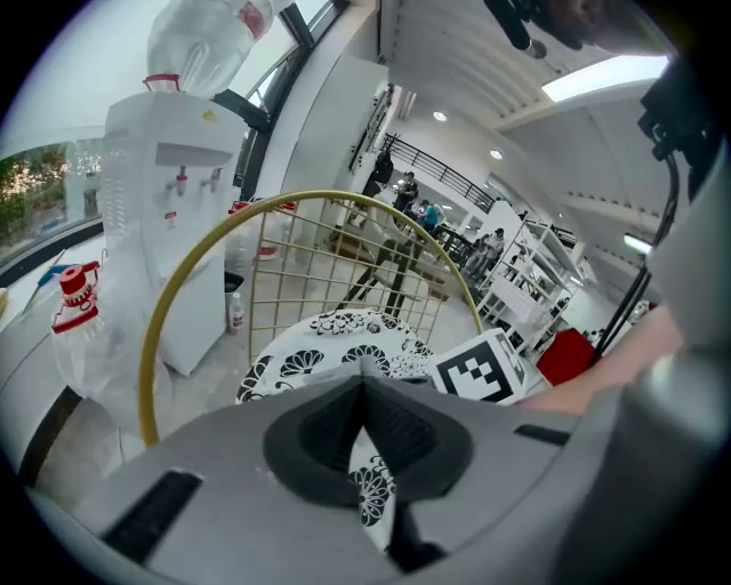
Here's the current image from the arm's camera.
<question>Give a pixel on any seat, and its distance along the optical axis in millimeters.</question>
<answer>x=332, y=337, 272 mm</answer>
